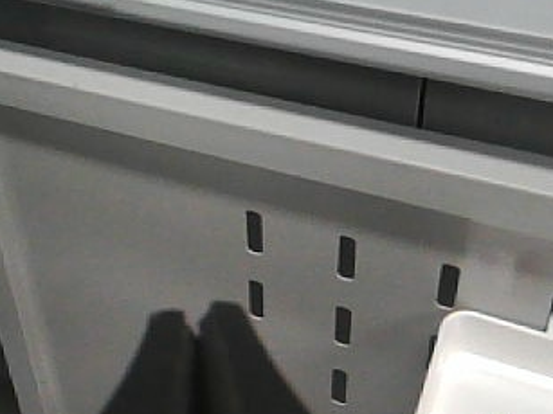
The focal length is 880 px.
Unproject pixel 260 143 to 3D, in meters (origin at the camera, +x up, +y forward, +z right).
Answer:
(0.023, 0.321, -0.006)

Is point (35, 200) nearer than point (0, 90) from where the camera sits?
No

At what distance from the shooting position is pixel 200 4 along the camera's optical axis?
0.958 ft

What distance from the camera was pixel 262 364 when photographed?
9.8cm

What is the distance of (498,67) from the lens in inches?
10.52

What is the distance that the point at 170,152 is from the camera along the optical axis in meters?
0.354

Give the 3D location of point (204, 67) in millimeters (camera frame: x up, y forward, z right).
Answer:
(51, 320, -26)

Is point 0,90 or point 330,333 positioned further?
point 330,333

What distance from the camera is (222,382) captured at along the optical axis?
0.094 meters

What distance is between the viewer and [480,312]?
1.152ft

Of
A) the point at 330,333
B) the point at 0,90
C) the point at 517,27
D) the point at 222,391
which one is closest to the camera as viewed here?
the point at 222,391

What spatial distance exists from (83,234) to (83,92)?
3.89 inches

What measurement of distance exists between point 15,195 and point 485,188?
8.72 inches

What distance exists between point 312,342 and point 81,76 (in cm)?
15.9

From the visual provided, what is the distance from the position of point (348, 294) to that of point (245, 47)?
122 mm

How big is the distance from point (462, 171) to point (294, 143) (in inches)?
2.29

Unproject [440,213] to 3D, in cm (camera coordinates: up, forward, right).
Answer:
(-0.2, 32.6, 5.9)

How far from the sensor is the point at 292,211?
35.1cm

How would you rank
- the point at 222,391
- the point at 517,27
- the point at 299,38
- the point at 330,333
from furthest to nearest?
the point at 330,333 → the point at 299,38 → the point at 517,27 → the point at 222,391

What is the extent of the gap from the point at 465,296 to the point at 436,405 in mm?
45

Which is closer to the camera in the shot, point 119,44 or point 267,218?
point 119,44

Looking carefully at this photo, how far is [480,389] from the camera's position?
33.4 cm

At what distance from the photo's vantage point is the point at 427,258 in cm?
34.3
